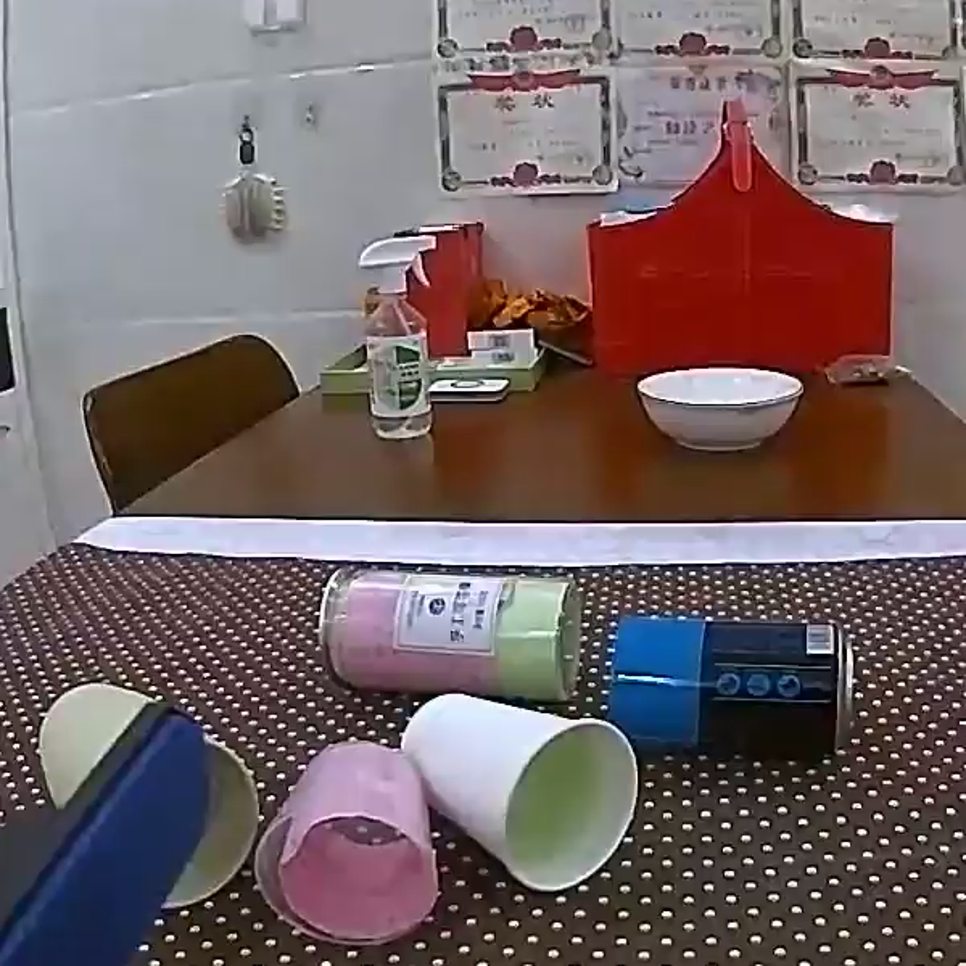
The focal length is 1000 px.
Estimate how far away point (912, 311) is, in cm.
149.6
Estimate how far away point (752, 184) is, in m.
1.269
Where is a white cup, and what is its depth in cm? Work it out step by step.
Pixel: (565, 823)
Endpoints: (420, 777), (631, 816)
Apparent span = √((631 - 420)² + (816 - 777)²) = 215 px
Physical span ≈ 9.1 cm
Distance from the camera = focal length × physical span / apparent span = 1000 × 9.1 / 215 = 42.3 cm
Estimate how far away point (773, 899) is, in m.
0.373
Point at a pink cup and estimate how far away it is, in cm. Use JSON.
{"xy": [350, 852], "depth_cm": 34.5}
